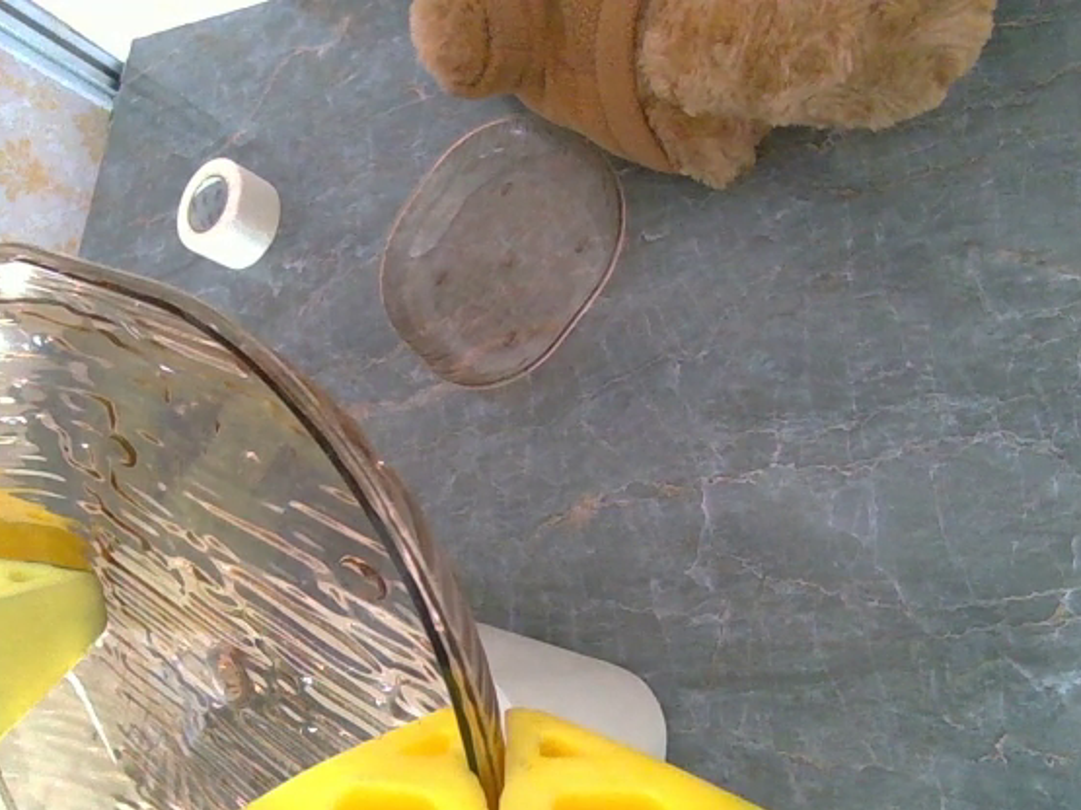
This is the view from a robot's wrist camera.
In the photo, the white tape roll appears, relative to the brown plush teddy bear, more to the left.
Pushing the white tape roll to the brown plush teddy bear moves it, in depth from the camera, closer
